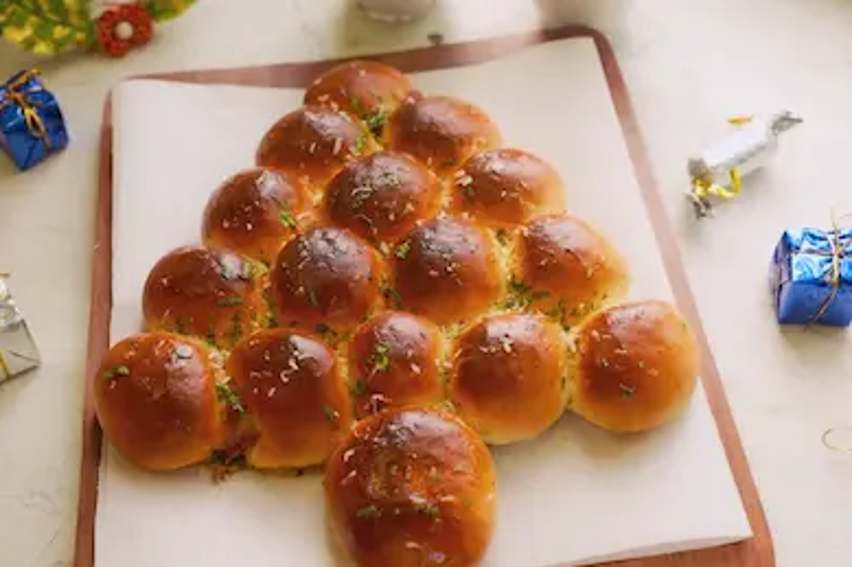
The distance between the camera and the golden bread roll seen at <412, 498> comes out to 64.6 cm.
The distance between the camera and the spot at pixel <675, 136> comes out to 79.9 cm.
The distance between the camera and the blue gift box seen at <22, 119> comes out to 78.8 cm.
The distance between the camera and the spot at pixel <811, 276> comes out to 71.3 cm.
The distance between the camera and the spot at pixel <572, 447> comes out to 68.9 cm.
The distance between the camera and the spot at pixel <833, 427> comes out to 70.5 cm.
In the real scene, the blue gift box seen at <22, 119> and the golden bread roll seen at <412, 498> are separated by 25.4 cm, point to point.
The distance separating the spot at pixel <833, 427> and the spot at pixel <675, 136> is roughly 15.4 cm.
